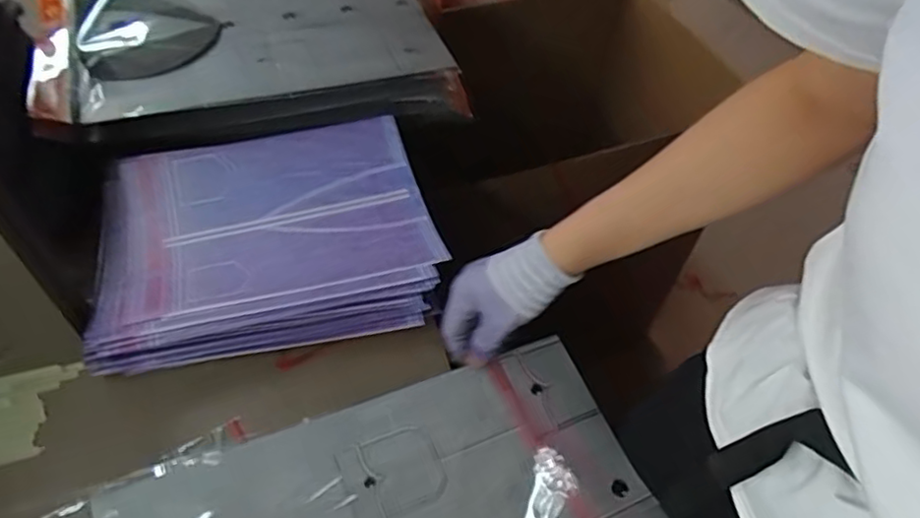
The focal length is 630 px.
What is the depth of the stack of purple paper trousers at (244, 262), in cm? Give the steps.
Edges: (92, 314), (451, 255)
Physical size ≈ 34.7 cm
Apparent size = √((451 − 92)² + (314 − 255)²) = 364 px
Depth = focal length × physical size / apparent size = 630 × 34.7 / 364 = 60.1 cm
